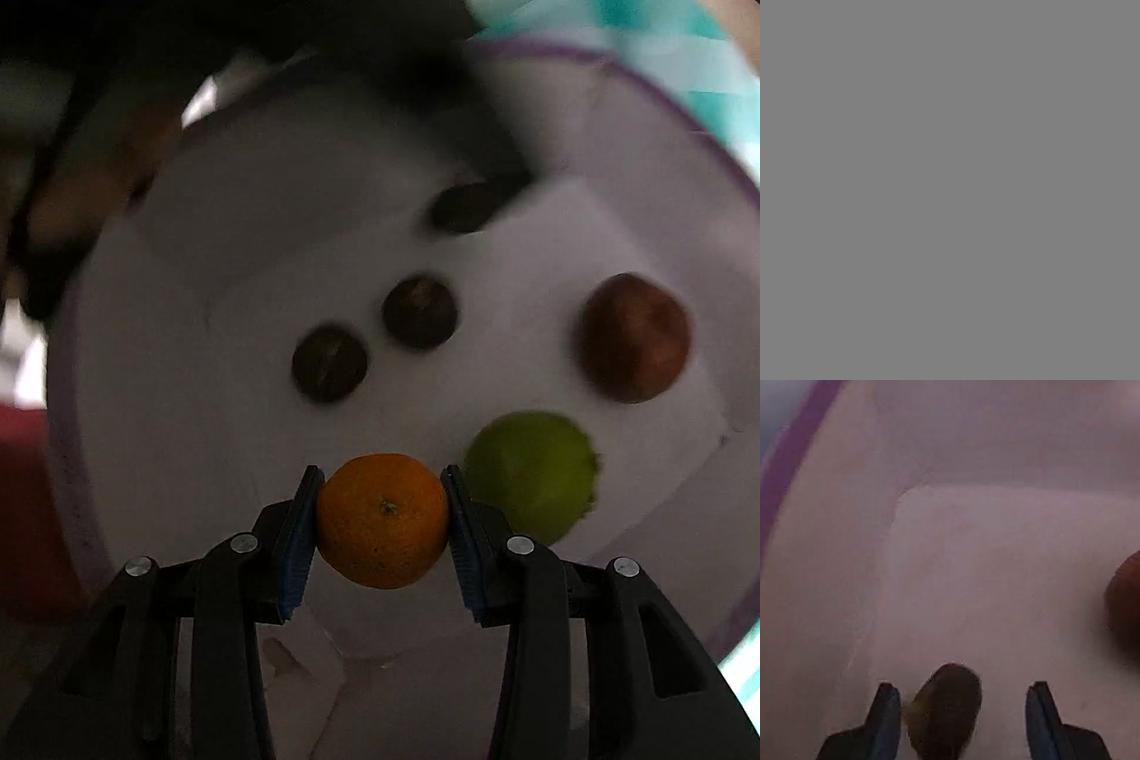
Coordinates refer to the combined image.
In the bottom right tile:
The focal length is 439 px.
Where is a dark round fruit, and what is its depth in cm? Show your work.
Position in the image: (944, 715)
Endpoints: (915, 750), (978, 678)
Span in pixels = √((978 − 915)² + (750 − 678)²) = 96 px
Physical span ≈ 3.6 cm
Distance = focal length × physical span / span in pixels = 439 × 3.6 / 96 = 16.5 cm
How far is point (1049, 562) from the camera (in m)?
0.23
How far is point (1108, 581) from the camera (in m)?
0.22
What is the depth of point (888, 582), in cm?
21.9
